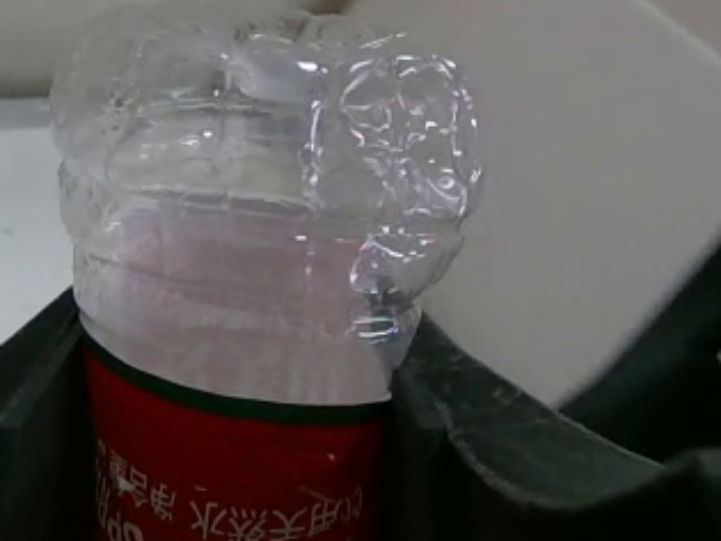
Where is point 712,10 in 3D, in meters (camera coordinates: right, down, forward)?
(0.334, -0.248, 0.864)

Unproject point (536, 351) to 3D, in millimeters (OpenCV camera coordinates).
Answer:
(188, 86, 997)

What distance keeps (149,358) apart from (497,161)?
91.3 cm

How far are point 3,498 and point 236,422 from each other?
0.04 m

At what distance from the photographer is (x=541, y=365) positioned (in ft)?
3.27

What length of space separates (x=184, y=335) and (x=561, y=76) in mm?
892

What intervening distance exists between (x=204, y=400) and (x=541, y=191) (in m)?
0.90

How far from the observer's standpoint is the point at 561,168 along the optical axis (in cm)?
95.5

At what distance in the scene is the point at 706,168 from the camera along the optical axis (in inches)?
34.74

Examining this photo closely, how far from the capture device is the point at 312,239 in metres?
0.12

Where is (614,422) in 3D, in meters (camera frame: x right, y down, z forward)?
(0.071, 0.042, 0.263)

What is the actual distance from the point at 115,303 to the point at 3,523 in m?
0.04

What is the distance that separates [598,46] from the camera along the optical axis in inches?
36.26

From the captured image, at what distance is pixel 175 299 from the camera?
0.11m

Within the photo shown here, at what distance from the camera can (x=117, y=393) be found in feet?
0.36

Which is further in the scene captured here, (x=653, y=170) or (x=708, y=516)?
(x=653, y=170)

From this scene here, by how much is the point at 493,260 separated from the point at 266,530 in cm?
91.3

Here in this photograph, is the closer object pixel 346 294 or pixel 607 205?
pixel 346 294

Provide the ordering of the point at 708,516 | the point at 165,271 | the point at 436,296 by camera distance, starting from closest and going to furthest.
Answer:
1. the point at 708,516
2. the point at 165,271
3. the point at 436,296

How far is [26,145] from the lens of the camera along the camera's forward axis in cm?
81.6

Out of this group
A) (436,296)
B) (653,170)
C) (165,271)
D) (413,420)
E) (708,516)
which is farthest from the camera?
(436,296)

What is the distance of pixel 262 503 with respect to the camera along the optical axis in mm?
110

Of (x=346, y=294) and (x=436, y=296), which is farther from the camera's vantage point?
(x=436, y=296)
